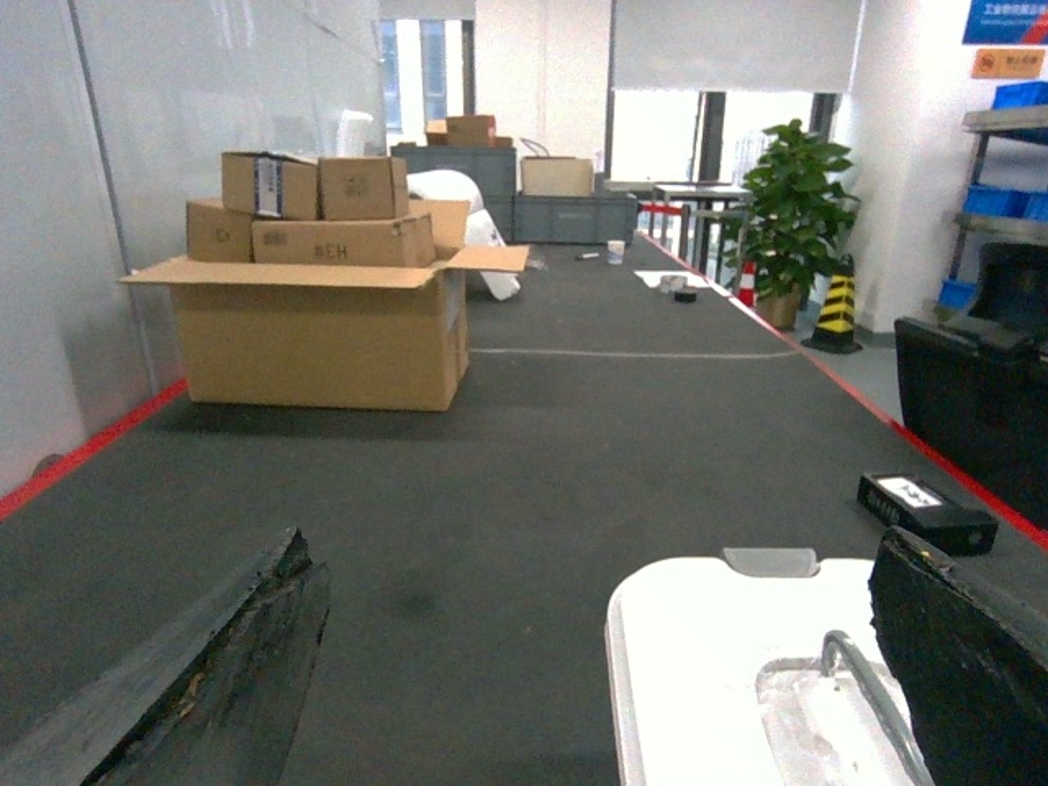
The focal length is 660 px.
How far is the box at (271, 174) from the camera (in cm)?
103.3
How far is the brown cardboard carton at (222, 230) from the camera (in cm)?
105.2
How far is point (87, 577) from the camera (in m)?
0.699
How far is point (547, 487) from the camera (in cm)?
90.1
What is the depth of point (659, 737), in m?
0.331
